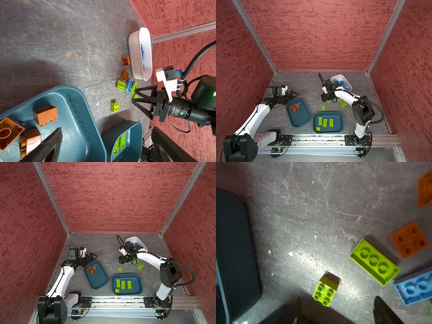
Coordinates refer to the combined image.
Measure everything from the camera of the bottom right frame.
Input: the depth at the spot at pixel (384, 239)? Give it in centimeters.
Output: 13.9 cm
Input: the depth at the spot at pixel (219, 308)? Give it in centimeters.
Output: 25.8 cm
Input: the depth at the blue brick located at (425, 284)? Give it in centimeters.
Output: 12.0 cm
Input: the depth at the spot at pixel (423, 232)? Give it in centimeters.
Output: 12.1 cm
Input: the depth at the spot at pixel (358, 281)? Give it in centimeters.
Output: 16.1 cm
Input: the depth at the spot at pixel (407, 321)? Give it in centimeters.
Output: 14.1 cm
